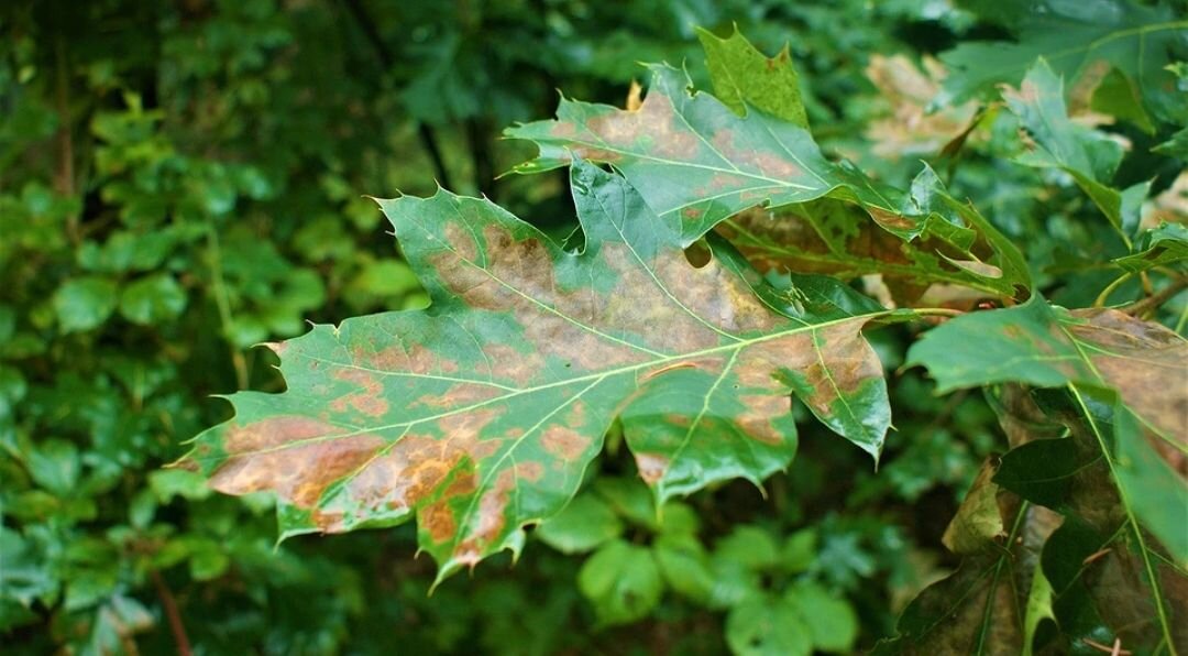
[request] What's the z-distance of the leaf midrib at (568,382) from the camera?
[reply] approx. 11.0 in
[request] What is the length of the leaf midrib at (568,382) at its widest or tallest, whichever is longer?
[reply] approx. 5.9 in
